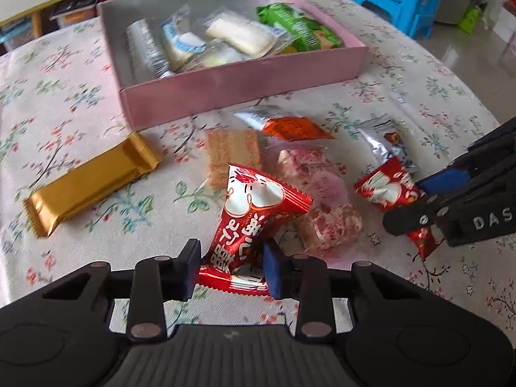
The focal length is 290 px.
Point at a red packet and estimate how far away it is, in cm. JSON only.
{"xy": [259, 202], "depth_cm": 13.8}
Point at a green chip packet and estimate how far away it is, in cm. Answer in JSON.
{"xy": [311, 34], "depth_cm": 26.4}
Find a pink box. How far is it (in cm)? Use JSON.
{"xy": [154, 103], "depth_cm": 20.6}
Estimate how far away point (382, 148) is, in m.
0.22
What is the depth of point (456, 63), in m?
1.09
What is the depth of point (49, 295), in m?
0.07
